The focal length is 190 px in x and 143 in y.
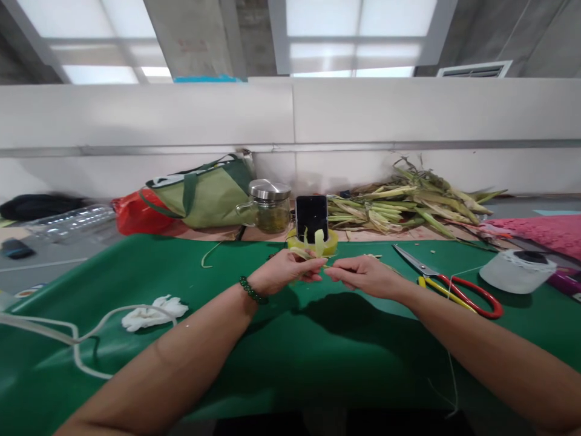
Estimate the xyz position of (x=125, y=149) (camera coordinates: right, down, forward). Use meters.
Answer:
(-0.521, -0.288, 0.636)

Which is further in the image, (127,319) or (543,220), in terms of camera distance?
(543,220)

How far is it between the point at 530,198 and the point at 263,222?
3.847ft

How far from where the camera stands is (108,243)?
0.56m

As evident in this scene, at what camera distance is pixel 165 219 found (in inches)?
25.99

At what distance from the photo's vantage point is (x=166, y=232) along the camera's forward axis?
2.010ft

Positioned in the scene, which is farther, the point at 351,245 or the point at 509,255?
the point at 351,245

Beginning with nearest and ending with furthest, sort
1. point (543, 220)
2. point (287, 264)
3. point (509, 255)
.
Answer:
point (287, 264) < point (509, 255) < point (543, 220)

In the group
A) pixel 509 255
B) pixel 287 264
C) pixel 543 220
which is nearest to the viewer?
pixel 287 264

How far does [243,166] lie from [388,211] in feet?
1.58

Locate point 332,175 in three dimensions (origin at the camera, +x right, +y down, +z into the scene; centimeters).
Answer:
(16.4, -21.9, 72.7)

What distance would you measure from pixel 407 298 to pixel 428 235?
38.3 cm

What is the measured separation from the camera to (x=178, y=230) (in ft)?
2.03

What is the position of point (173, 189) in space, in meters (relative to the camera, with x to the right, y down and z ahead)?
(-0.277, -0.090, 0.468)

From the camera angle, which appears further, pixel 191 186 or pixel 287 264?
pixel 191 186

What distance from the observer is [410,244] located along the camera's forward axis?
47.0cm

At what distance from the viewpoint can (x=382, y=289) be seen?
23.8 cm

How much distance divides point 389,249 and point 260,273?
1.115 feet

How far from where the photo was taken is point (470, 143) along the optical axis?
0.60 m

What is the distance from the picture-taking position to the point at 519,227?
480 mm

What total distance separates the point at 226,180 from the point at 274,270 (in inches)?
14.12

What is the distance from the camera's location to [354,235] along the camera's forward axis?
52.2cm

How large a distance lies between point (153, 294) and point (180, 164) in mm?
516
